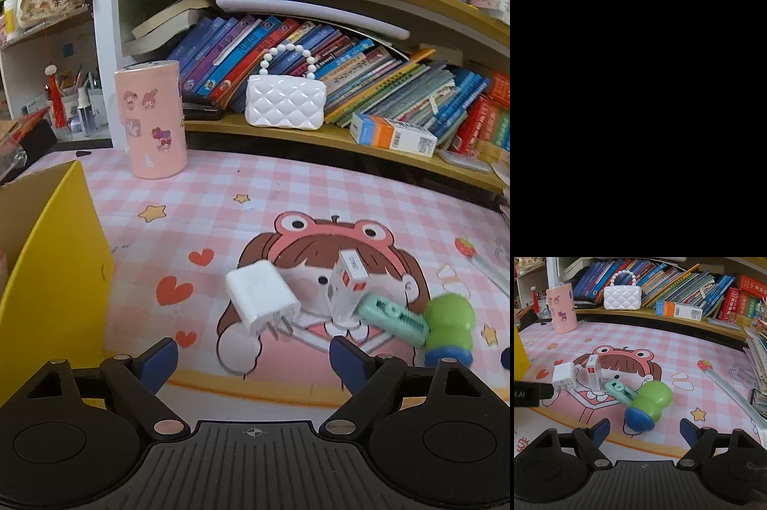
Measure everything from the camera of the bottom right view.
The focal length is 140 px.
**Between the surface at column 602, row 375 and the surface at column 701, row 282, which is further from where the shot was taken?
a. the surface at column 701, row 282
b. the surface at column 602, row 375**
a. the surface at column 701, row 282

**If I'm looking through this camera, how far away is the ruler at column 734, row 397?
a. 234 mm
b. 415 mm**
a. 234 mm

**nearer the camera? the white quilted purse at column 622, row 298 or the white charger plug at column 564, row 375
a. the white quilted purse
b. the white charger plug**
b. the white charger plug

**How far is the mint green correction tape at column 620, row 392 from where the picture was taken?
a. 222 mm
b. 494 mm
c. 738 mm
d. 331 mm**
a. 222 mm

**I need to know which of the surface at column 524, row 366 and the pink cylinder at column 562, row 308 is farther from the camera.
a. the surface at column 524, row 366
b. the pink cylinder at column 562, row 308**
b. the pink cylinder at column 562, row 308

